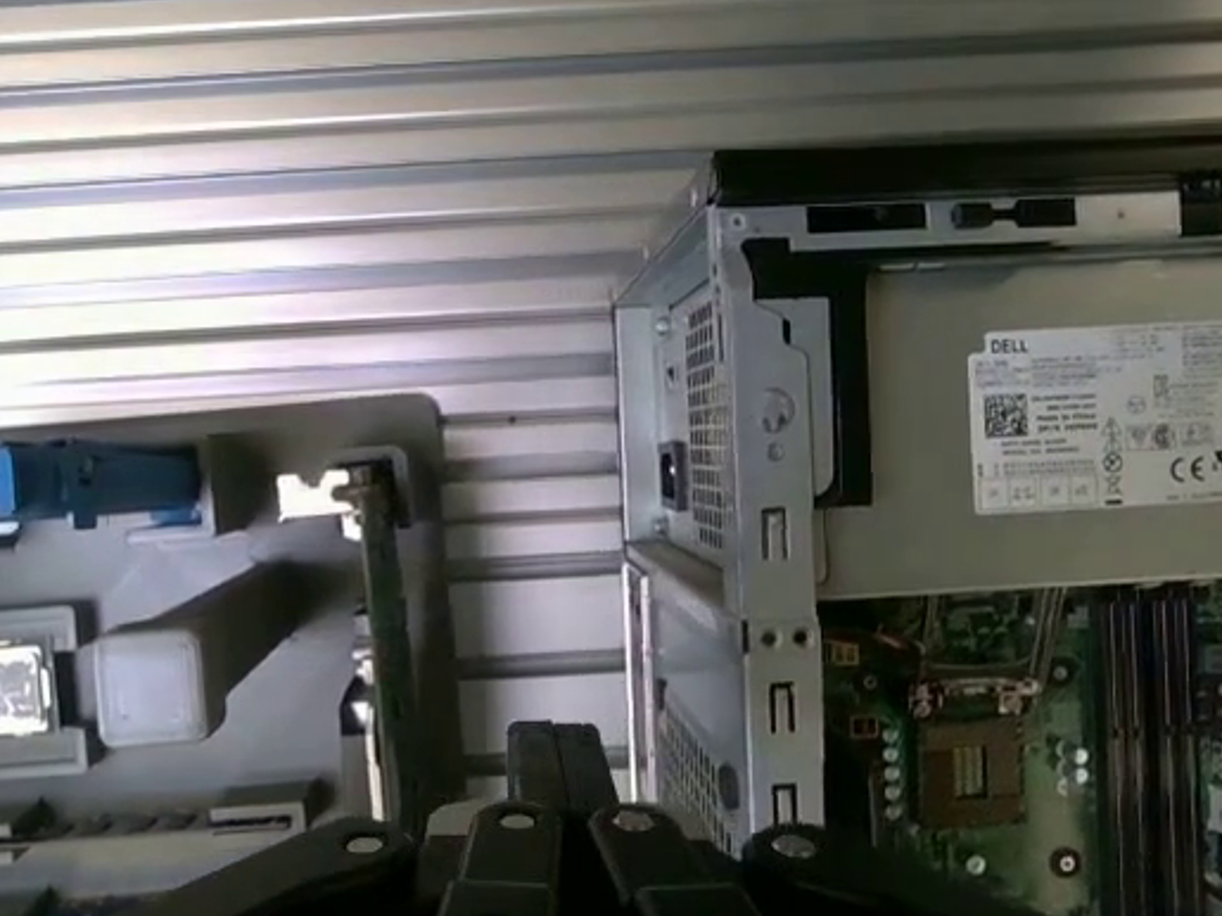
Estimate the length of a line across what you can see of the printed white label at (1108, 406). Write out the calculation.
Real span ≈ 4.1 cm
Opposite edges: (1105, 329), (1113, 507)
Span in the image = √((1113 − 1105)² + (507 − 329)²) = 178 px
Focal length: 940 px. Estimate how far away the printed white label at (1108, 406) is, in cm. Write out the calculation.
Depth = focal length × real span ÷ span in the image = 940 × 4.1 ÷ 178 = 21.7 cm
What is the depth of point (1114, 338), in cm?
21.6
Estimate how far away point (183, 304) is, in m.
0.37
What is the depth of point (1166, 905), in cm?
35.9
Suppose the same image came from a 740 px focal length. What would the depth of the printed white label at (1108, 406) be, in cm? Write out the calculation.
Depth = focal length × real span ÷ span in the image = 740 × 4.1 ÷ 178 = 17.0 cm
